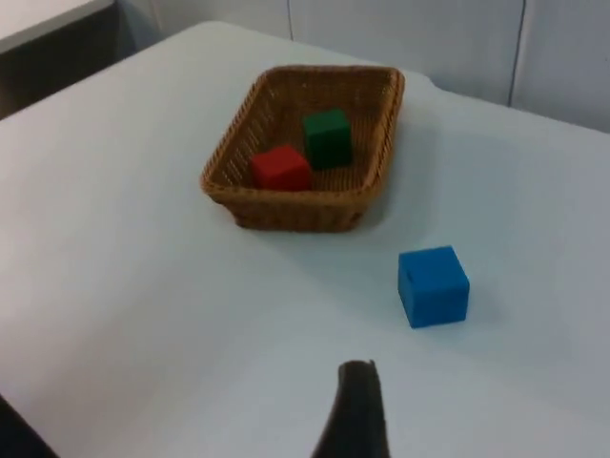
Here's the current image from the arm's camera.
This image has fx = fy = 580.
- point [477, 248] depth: 58.7 cm
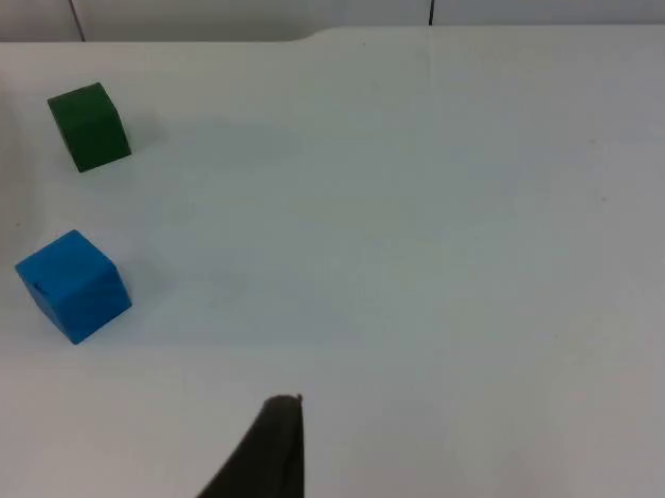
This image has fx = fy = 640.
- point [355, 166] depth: 58.0 cm
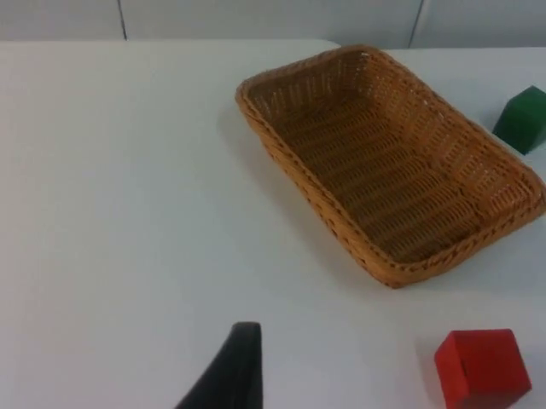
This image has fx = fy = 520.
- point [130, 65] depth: 66.4 cm
